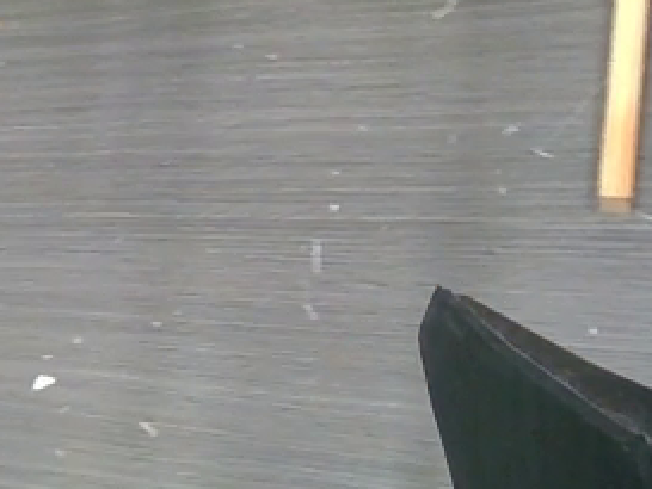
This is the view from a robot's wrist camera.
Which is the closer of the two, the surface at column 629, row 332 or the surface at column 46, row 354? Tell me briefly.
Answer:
The surface at column 629, row 332.
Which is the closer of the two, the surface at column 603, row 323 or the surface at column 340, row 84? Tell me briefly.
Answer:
The surface at column 603, row 323.
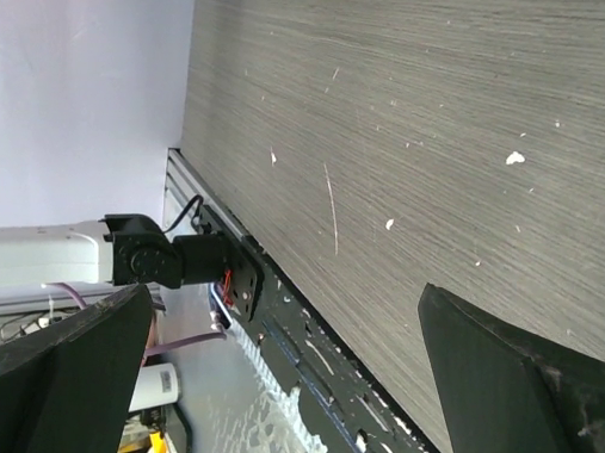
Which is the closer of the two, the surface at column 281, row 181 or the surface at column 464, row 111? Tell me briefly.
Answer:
The surface at column 464, row 111.
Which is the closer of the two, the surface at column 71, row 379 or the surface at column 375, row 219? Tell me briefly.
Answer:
The surface at column 71, row 379.
